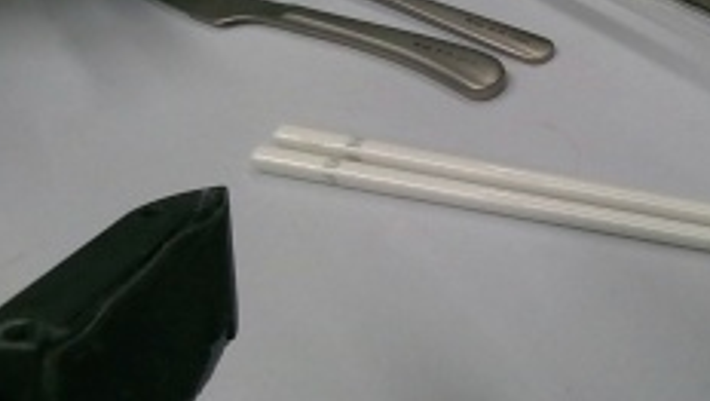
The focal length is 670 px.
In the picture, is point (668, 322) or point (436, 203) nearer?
point (668, 322)

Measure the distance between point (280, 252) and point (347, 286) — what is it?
0.027 m

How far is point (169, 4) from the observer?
323mm

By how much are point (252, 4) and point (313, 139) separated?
0.333 feet

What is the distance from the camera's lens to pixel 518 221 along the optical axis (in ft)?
0.606

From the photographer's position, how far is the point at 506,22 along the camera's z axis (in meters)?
0.246

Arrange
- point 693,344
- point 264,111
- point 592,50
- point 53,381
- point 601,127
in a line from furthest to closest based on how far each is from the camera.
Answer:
point 264,111 → point 592,50 → point 601,127 → point 693,344 → point 53,381

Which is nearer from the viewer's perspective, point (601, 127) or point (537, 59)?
point (601, 127)

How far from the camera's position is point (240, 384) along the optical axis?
17.9cm

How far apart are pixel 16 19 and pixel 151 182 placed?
17.4 cm

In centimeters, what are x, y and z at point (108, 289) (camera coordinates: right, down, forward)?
(-2.2, 0.8, 6.6)

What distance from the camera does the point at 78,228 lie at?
0.239m

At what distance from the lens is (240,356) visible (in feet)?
0.605

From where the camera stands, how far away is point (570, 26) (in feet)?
0.765

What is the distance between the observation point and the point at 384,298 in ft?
0.596

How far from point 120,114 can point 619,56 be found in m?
0.191

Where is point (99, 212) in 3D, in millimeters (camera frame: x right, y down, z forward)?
(-84, 4, 242)

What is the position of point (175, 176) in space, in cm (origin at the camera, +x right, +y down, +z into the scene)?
(-6.0, -0.9, 24.3)

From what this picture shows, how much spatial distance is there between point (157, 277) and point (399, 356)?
0.353 ft

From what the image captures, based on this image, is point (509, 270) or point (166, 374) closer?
point (166, 374)

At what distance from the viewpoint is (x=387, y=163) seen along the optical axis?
0.215 metres

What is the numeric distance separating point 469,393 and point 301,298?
0.056 m

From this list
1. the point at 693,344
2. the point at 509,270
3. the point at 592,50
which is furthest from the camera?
the point at 592,50
